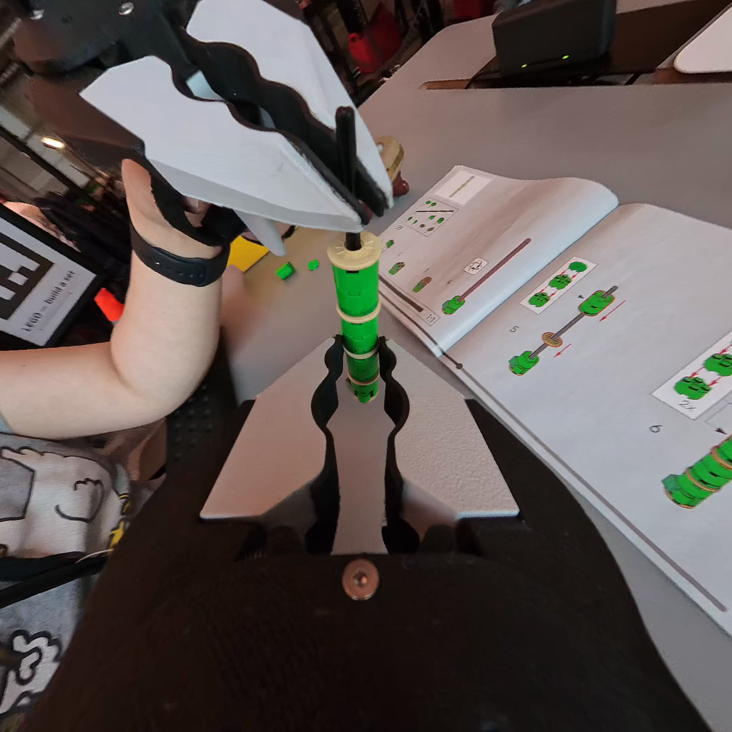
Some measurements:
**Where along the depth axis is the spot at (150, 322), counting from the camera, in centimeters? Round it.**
29

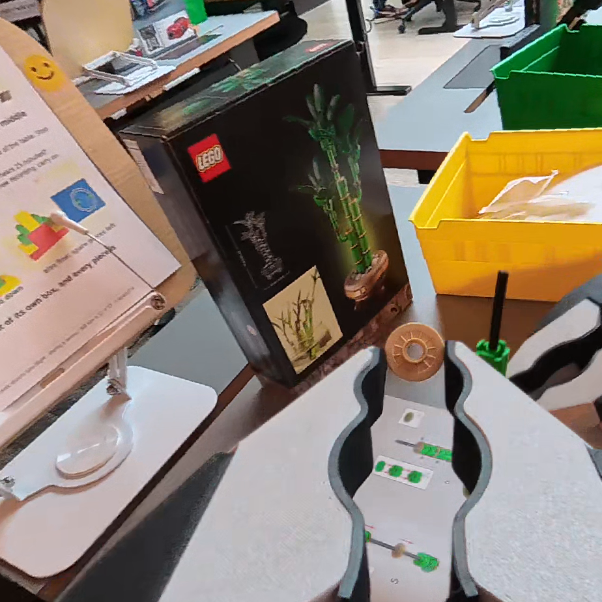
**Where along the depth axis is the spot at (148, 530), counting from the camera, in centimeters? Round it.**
8

